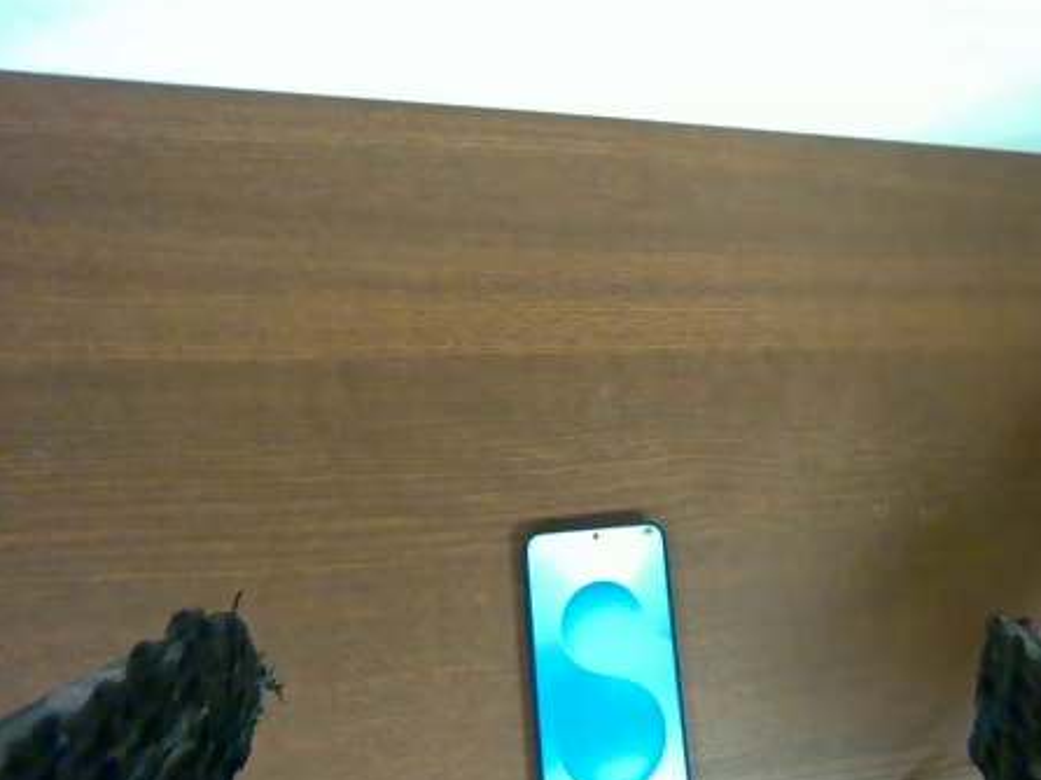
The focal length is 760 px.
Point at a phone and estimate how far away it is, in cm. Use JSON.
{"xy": [608, 683], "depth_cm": 38.1}
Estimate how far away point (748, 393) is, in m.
0.451
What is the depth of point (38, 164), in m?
0.368
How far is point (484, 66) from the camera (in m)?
0.408
